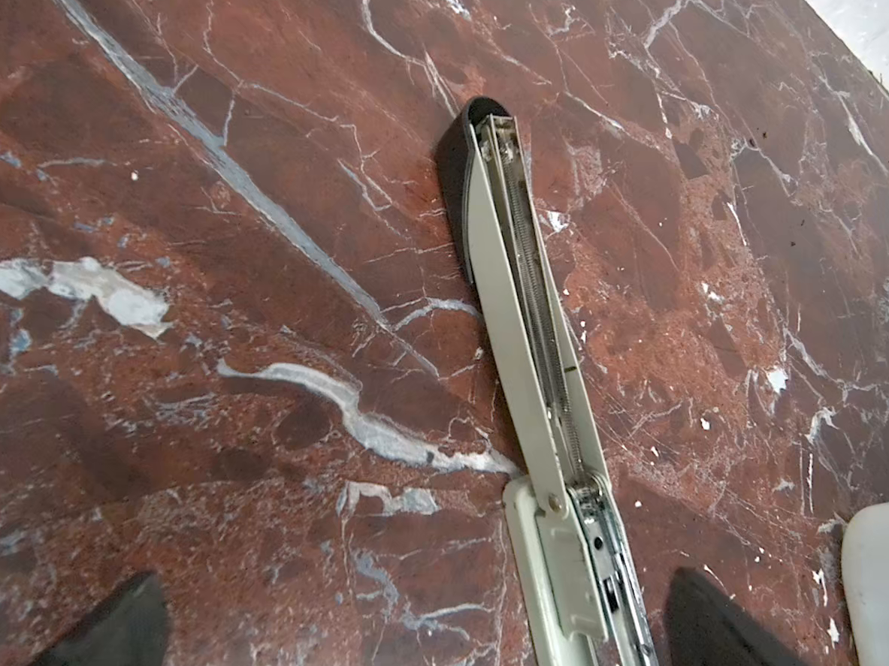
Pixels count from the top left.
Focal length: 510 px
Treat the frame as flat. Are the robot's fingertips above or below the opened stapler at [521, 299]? below
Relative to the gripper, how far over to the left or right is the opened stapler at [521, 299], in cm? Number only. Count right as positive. +4
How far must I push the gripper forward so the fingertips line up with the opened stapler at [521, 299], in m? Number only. 0.11
